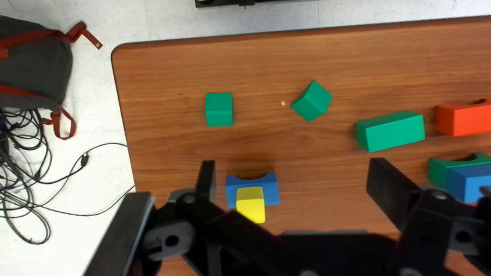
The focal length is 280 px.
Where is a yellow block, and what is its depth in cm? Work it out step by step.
Location: (249, 194)
Opposite edges: (236, 206), (264, 204)
Apparent size = sqrt((264 - 236)^2 + (206 - 204)^2) = 28 px
Physical size: about 2.9 cm
Distance from the camera = focal length * physical size / apparent size = 280 * 2.9 / 28 = 29.0 cm
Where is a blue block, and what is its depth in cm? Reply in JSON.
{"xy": [266, 182], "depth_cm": 31.9}
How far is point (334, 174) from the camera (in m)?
0.347
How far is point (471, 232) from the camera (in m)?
0.112
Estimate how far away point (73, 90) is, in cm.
105.0
